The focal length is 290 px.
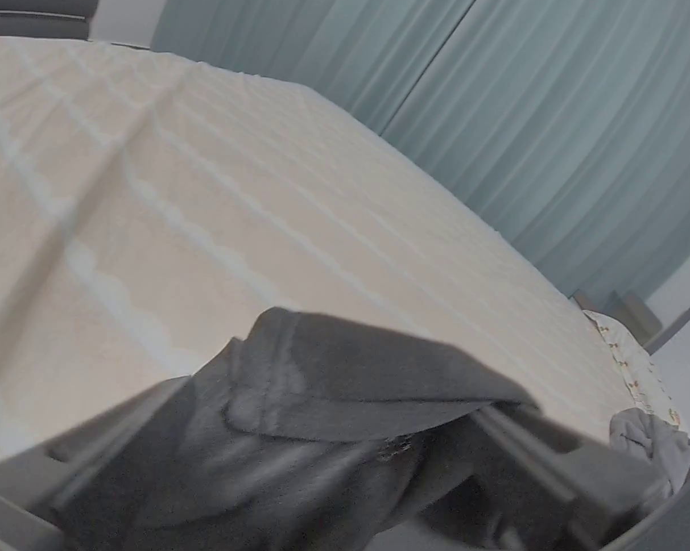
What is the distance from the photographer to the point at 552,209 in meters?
1.190

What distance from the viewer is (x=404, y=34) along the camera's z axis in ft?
3.312

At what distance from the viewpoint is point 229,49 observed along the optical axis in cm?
122.8

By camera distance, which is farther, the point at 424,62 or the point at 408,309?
the point at 424,62

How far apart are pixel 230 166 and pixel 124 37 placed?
2.015 m

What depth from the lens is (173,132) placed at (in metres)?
0.242

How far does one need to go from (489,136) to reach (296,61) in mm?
973

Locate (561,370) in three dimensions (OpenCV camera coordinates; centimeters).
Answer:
(36.8, 16.9, 43.7)

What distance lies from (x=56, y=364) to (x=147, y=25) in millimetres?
2244

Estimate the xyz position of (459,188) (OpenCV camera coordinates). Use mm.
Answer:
(531, -384, 1267)

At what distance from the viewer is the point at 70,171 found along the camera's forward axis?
13.4 centimetres

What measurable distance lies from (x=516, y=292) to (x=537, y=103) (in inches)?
38.43

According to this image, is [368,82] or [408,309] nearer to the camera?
[408,309]

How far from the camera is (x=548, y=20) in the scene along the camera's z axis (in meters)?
0.815

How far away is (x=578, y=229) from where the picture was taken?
1.190 m

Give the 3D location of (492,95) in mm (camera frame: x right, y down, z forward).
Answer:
(648, -740, 1045)

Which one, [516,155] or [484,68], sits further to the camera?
[516,155]

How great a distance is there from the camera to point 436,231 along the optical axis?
51.9cm

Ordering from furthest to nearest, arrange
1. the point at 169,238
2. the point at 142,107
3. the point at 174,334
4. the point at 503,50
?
the point at 503,50 → the point at 142,107 → the point at 169,238 → the point at 174,334

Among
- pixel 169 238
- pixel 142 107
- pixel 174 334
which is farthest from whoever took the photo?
pixel 142 107

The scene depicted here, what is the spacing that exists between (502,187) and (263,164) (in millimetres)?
1241

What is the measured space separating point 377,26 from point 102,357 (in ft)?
4.835

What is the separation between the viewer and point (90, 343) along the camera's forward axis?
99 millimetres
